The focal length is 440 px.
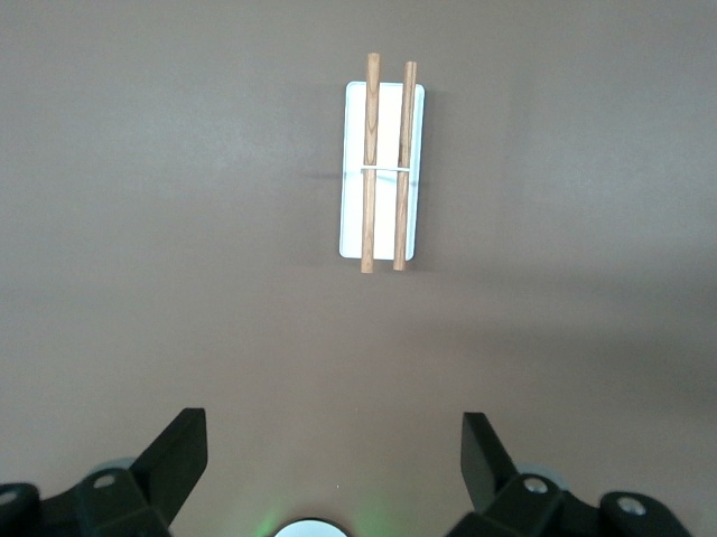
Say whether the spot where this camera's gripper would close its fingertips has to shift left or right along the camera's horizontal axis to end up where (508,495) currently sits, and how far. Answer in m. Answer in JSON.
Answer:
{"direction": "right", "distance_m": 0.045}

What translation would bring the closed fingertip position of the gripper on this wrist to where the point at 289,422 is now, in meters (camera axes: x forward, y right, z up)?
(0.511, -0.103, -0.170)

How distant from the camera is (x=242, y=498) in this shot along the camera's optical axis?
0.699 meters

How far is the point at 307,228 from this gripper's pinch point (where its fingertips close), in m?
0.483

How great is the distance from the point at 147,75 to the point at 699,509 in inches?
41.64

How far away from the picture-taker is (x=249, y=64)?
1.932ft

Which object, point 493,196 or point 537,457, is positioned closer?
point 493,196

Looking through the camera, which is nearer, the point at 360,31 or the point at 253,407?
the point at 360,31

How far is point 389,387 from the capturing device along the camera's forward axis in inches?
26.07

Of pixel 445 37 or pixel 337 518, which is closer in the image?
pixel 445 37

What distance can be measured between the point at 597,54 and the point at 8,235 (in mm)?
872

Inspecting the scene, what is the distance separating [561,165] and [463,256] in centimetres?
18.6

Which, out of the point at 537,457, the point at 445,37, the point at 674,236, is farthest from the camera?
the point at 537,457

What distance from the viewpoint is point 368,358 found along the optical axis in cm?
65.5

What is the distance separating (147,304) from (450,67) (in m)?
0.554

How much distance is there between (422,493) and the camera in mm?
691

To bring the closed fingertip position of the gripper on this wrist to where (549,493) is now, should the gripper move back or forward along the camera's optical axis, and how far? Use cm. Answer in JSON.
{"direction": "back", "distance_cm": 6.3}

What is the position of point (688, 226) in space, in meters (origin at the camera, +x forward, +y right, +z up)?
(0.613, 0.465, 0.067)

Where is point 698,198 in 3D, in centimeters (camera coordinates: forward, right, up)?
(60.6, 47.4, 10.5)

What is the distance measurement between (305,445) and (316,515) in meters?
0.124

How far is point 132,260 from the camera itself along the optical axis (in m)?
0.638

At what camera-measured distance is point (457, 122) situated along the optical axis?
0.596 m

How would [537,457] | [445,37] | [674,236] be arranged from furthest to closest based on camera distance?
[537,457] → [674,236] → [445,37]

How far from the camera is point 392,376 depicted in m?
0.659

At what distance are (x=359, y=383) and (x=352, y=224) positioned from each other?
24.3 centimetres

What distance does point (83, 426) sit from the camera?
26.90 inches

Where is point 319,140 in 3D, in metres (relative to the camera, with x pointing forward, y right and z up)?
(0.605, -0.059, 0.186)
